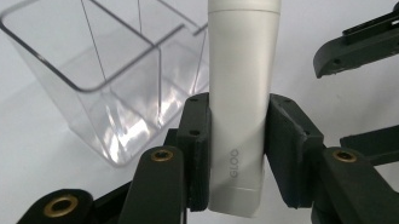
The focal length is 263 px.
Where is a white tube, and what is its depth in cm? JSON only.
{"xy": [238, 90], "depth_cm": 9.0}
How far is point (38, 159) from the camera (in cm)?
19.0
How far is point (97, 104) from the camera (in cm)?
11.5
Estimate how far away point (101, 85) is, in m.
0.11
